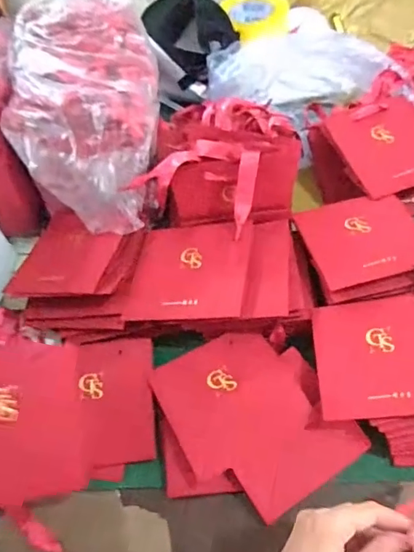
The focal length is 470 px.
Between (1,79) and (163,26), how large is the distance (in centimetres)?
35.7

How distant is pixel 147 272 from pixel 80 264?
10.7 centimetres

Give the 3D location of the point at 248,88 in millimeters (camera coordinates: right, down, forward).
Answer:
(63, -267, 728)

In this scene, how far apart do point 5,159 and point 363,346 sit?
19.61 inches

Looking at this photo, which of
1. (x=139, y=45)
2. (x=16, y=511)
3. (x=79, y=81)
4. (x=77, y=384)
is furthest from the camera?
(x=139, y=45)

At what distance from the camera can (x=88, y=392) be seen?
20.75 inches

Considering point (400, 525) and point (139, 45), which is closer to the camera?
point (400, 525)

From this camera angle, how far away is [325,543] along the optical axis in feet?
1.06

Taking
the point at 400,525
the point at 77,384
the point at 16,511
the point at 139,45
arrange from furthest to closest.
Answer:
1. the point at 139,45
2. the point at 77,384
3. the point at 16,511
4. the point at 400,525

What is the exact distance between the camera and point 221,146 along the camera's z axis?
59.2 centimetres

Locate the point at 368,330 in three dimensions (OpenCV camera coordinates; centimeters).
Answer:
(17.7, 6.1, 50.5)

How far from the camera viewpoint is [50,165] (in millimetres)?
580

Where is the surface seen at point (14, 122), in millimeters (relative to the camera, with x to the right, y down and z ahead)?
(-215, -169, 586)

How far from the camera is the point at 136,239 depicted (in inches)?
23.58

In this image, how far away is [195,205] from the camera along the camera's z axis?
610 millimetres

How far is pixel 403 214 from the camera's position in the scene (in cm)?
58.6

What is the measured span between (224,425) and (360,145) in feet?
1.37

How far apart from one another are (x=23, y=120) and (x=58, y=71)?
0.255 feet

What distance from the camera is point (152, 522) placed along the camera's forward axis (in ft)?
1.53

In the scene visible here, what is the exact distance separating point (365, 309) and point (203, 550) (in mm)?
309

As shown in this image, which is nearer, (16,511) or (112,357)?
(16,511)

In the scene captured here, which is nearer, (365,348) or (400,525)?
(400,525)

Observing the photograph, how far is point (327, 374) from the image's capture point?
0.48 meters
